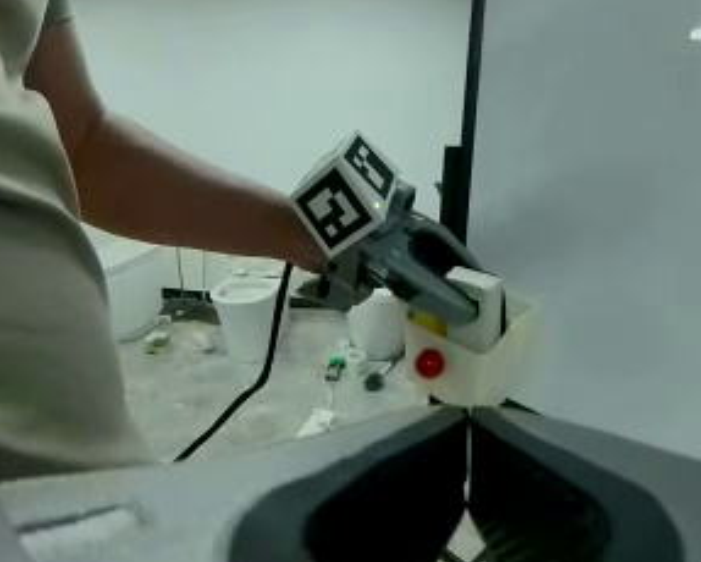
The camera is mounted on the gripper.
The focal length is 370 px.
- The cream box at pixel (472,365) is how far from the camera?
(A) 62.7 centimeters
(B) 34.3 centimeters
- (B) 34.3 centimeters
- what depth is the spot at (326,213) at
(A) 30.7 centimeters
(B) 14.1 centimeters
(C) 66.9 centimeters
(D) 6.5 centimeters
- (A) 30.7 centimeters
- I want to know how far the cream box at pixel (472,365) is from the spot at (367,42).
(A) 493.2 centimeters
(B) 249.8 centimeters
(C) 973.8 centimeters
(D) 126.5 centimeters
- (B) 249.8 centimeters
- Distance from camera to the spot at (311,23) minus distance to the spot at (196,218): what is it?
(A) 20.6 centimeters
(B) 88.9 centimeters
(C) 184.6 centimeters
(D) 42.8 centimeters
- (C) 184.6 centimeters
- Let me check the distance from the spot at (162,69) to the spot at (663,404).
(A) 211.6 centimeters
(B) 139.7 centimeters
(C) 320.5 centimeters
(D) 92.3 centimeters
- (C) 320.5 centimeters
- Which of the two, the spot at (367,42) or the spot at (665,35), is further from the camera?
(A) the spot at (665,35)
(B) the spot at (367,42)
- (B) the spot at (367,42)
